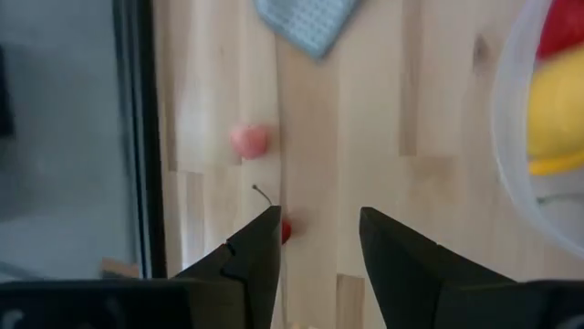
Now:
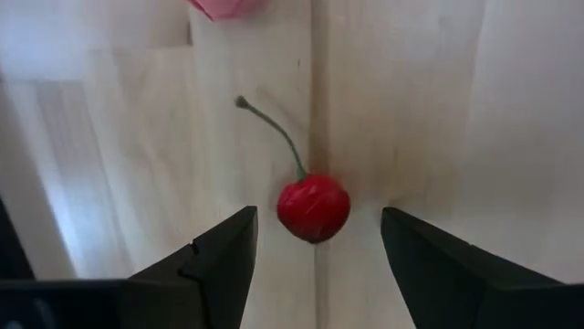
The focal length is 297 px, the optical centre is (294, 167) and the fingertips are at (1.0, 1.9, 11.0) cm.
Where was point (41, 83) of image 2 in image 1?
[188, 172]
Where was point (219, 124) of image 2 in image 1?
[246, 196]
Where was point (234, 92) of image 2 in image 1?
[252, 183]
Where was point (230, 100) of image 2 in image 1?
[251, 186]
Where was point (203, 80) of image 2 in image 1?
[243, 178]
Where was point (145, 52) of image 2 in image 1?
[225, 167]
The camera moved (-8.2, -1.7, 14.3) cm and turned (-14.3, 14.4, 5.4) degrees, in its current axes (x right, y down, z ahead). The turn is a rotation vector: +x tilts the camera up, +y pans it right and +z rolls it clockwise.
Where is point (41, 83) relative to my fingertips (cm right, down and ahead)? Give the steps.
Match in image 1: (188, 172)
Lens distortion: small
With the camera's turn undone = (188, 172) rotated by (14.3, -14.4, -5.4) degrees = (86, 107)
Parallax in x = 86 - 41 = 45 px
Pixels from centre = 86 - 294 = -208 px
Depth = (focal length * move right - pixels from centre * move ahead) / parallax = (297 * (-8.2) - (-208) * 14.3) / 45 = (-2435.4 - (-2974.4)) / 45 = 539 / 45 = 12.0 cm
Right of the camera: about -10.4 cm
Down from the camera: about -3.5 cm
Offset = (right, down, depth) - fingertips = (-10.4, -3.5, 12.0) - (1.0, 1.9, 11.0) = (-11.4, -5.4, 1.0) cm
Between the fingers? no
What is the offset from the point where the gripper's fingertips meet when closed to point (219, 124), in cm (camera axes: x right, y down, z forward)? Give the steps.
Match in image 1: (246, 196)
Lens distortion: small
With the camera's turn undone = (246, 196) rotated by (14.3, -14.4, -5.4) degrees = (163, 129)
Parallax in x = 163 - 219 = -56 px
Pixels from centre = 163 - 294 = -131 px
Depth = (focal length * move right - pixels from centre * move ahead) / parallax = (297 * (-8.2) - (-131) * 14.3) / (-56) = (-2435.4 - (-1873.3)) / (-56) = -562.1 / (-56) = 10.0 cm
Right of the camera = (x - centre x) * depth / focal length = (219 - 294) * 10.0 / 297 = -2.5 cm
Down from the camera = (y - centre y) * depth / focal length = (124 - 167) * 10.0 / 297 = -1.4 cm
Offset = (right, down, depth) - fingertips = (-2.5, -1.4, 10.0) - (1.0, 1.9, 11.0) = (-3.5, -3.3, -1.0) cm
Between the fingers? no
